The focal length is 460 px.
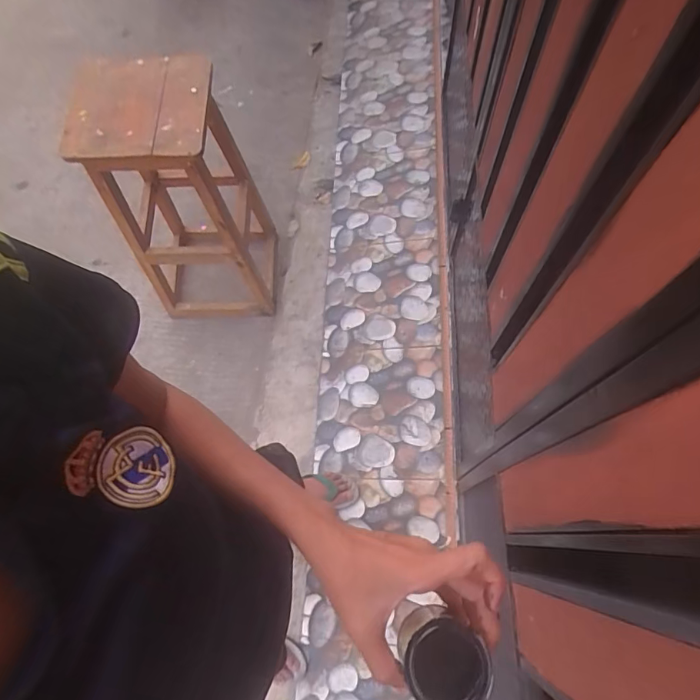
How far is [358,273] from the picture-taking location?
5.240 feet

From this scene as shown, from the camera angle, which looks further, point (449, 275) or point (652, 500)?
point (449, 275)

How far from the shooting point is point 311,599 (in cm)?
122.0

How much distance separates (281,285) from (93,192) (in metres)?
1.20

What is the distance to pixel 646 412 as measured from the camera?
1.162 ft

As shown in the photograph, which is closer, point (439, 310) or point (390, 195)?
point (439, 310)

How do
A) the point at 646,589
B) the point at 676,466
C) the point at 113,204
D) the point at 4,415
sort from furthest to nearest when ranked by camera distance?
1. the point at 113,204
2. the point at 646,589
3. the point at 676,466
4. the point at 4,415

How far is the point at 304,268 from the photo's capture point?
1.65 metres

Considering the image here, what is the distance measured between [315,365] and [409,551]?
1173 millimetres

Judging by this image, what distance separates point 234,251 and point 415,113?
1.00 metres

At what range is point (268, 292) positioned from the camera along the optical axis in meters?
1.54

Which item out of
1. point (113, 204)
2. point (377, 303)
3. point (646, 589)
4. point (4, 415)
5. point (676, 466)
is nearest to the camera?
point (4, 415)

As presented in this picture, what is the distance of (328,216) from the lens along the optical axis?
174.9cm

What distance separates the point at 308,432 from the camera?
4.587 ft

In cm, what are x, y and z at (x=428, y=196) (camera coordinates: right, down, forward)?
(27.4, -53.9, 160.5)

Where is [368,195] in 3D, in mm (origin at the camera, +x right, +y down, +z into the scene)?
(69, -568, 1683)

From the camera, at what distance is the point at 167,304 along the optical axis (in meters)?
1.57

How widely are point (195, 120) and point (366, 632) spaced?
1065 millimetres

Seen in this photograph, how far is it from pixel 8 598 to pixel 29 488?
3.9 centimetres

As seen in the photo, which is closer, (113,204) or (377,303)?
(113,204)

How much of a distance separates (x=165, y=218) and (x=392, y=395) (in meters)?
1.01

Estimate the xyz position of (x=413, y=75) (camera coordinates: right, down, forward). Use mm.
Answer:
(242, -1048, 1746)

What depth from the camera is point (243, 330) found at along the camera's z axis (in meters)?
1.60
